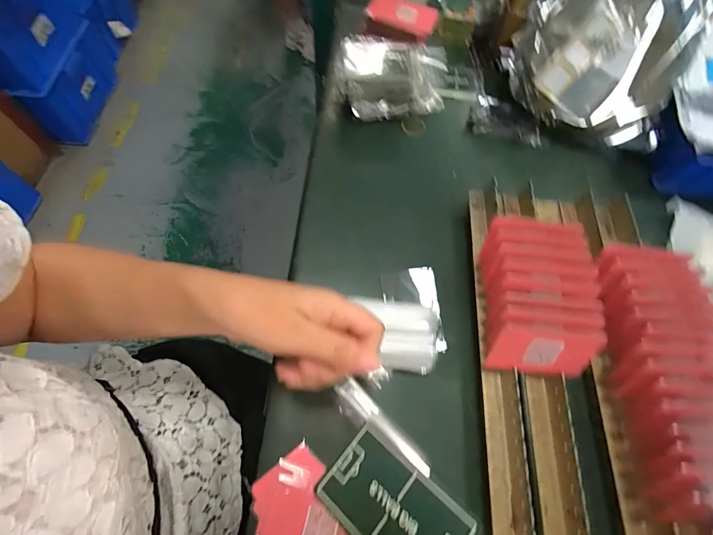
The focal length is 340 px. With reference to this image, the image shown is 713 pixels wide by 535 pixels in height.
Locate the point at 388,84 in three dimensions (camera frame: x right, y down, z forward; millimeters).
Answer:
(40, -230, 433)

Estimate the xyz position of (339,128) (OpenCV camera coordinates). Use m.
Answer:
(-0.024, -0.192, 0.475)

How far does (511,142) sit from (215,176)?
1134mm

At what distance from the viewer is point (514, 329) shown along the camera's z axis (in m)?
0.28

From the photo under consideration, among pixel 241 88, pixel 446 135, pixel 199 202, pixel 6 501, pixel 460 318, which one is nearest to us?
pixel 6 501

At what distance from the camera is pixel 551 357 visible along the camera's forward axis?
295 mm

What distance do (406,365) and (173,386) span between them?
27.3 centimetres

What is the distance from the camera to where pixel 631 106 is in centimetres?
43.6

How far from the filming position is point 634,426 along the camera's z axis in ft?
0.92

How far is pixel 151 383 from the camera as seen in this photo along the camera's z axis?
0.39 metres

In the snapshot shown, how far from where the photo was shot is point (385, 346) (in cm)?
33.3

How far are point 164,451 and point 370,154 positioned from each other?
0.40 metres

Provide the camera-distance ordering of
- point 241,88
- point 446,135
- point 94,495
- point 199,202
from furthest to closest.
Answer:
1. point 241,88
2. point 199,202
3. point 446,135
4. point 94,495

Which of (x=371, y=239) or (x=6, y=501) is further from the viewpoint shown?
(x=371, y=239)

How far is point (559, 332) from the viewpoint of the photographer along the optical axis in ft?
0.93

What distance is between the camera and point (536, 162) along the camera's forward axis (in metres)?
0.47

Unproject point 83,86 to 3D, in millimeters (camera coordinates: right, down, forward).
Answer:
(-1029, -682, 1299)

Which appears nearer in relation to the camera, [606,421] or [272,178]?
[606,421]

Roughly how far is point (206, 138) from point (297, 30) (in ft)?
2.10

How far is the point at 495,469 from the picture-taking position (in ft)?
0.96

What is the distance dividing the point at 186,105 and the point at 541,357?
1.71m

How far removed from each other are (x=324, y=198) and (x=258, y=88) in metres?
1.37

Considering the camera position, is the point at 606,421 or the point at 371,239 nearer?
the point at 606,421
